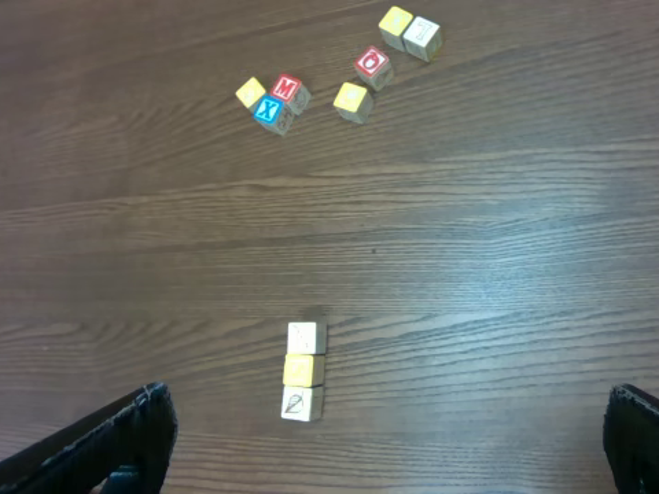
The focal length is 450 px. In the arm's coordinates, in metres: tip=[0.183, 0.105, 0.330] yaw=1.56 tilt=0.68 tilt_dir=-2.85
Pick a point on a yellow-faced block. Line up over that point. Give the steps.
Yellow-faced block: at (304, 365)
Where the gripper would land: (475, 356)
Offset right in the picture ≈ -0.161 m
Offset up in the picture ≈ -0.009 m
Picture right, in the arm's axes = (cos(yaw), sin(yaw)) = (cos(1.56), sin(1.56)) = (0.011, 1.000)
Picture up, in the arm's axes = (-sin(yaw), cos(yaw)) = (-1.000, 0.011)
Move = offset right × picture right + offset up × picture up = -0.161 × (0.011, 1.000) + (-0.009) × (-1.000, 0.011) = (0.007, -0.161) m
New position = tip + move = (0.183, 0.105) + (0.007, -0.161) = (0.190, -0.056) m
Distance to move = √(0.007² + (-0.161)²) = 0.161 m
Lined up before moving (within 0.02 m)? 0.161 ≥ 0.02, so no
